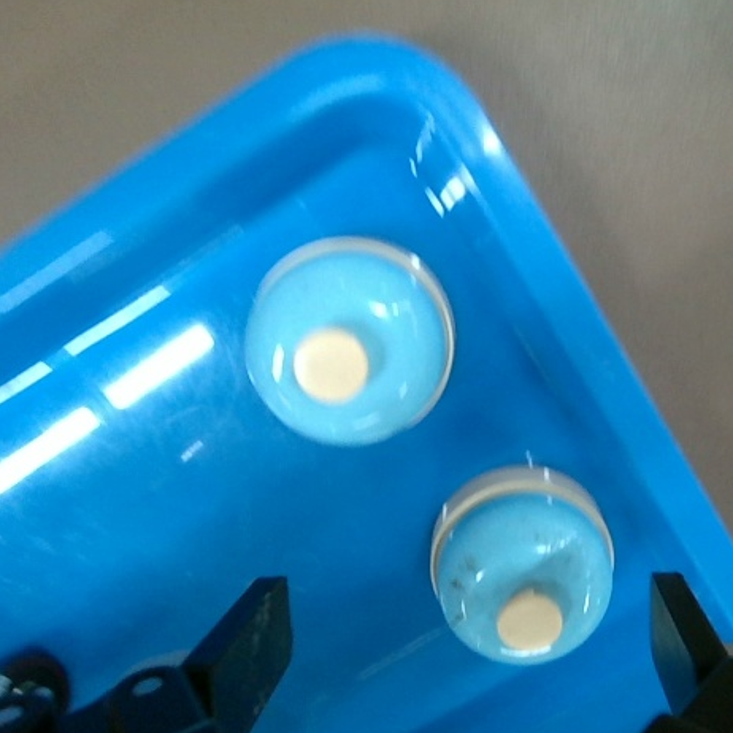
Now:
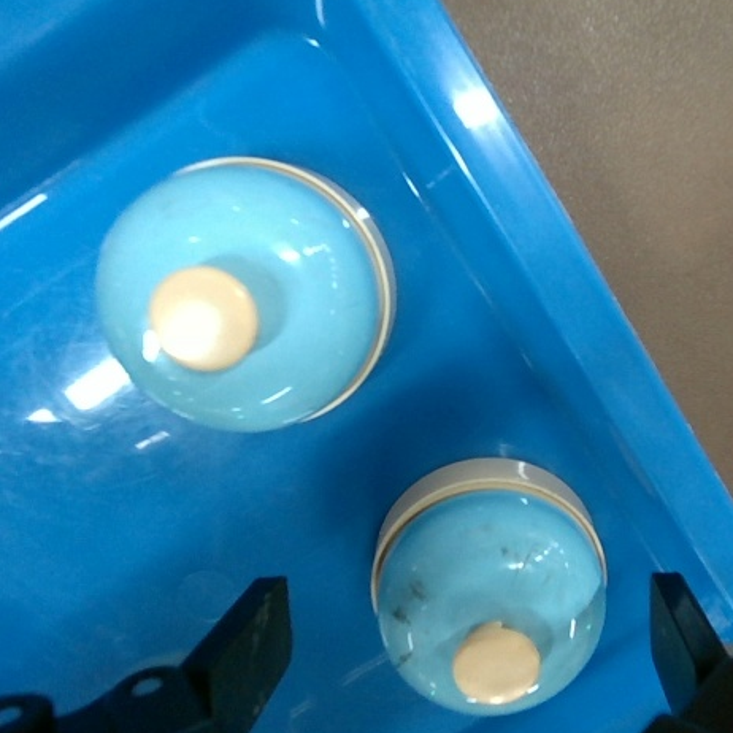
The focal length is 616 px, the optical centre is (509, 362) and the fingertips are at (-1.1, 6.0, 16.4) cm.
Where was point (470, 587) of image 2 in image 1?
[510, 564]
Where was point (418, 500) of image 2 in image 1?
[469, 497]
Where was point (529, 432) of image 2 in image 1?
[551, 442]
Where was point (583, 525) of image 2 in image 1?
[595, 519]
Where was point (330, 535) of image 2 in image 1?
[400, 524]
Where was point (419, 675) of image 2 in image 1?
[470, 631]
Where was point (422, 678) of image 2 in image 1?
[472, 634]
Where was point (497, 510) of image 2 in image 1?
[530, 506]
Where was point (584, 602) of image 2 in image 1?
[596, 578]
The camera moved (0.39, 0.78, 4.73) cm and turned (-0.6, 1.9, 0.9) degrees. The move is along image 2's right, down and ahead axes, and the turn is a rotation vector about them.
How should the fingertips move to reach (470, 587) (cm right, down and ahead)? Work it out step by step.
Match in image 1: (510, 564)
Lens distortion: small
Without the rotation = (510, 564) rotated by (0.6, -1.9, -0.9) degrees = (493, 557)
Disparity in y = 557 - 587 = -30 px
Pixels from centre = 557 - 362 = 195 px
Depth = (focal length × move down - pixels from centre × move ahead) / disparity = (616 × 0.78 - 195 × 4.73) / (-30) = (480.48 - 922.35) / (-30) = -441.87 / (-30) = 14.7 cm
Right of the camera = (x - centre x) × depth / focal length = (470 - 509) × 14.7 / 616 = -0.9 cm
Down from the camera = (y - centre y) × depth / focal length = (587 - 362) × 14.7 / 616 = 5.4 cm
Offset = (right, down, depth) - fingertips = (-0.9, 5.4, 14.7) - (-1.1, 6.0, 16.4) = (0.2, -0.6, -1.7) cm
Between the fingers? yes
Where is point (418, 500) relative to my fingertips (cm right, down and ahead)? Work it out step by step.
Match in image 1: (469, 497)
Lens distortion: small
Without the rotation = (469, 497) rotated by (0.6, -1.9, -0.9) degrees = (451, 491)
Disparity in x = 451 - 418 = 33 px
Pixels from centre = 451 - 509 = -58 px
Depth = (focal length × move right - pixels from centre × move ahead) / disparity = (616 × 0.39 - (-58) × 4.73) / 33 = (240.24 - (-274.34)) / 33 = 514.58 / 33 = 15.6 cm
Right of the camera = (x - centre x) × depth / focal length = (418 - 509) × 15.6 / 616 = -2.3 cm
Down from the camera = (y - centre y) × depth / focal length = (500 - 362) × 15.6 / 616 = 3.5 cm
Offset = (right, down, depth) - fingertips = (-2.3, 3.5, 15.6) - (-1.1, 6.0, 16.4) = (-1.2, -2.5, -0.8) cm
Between the fingers? no
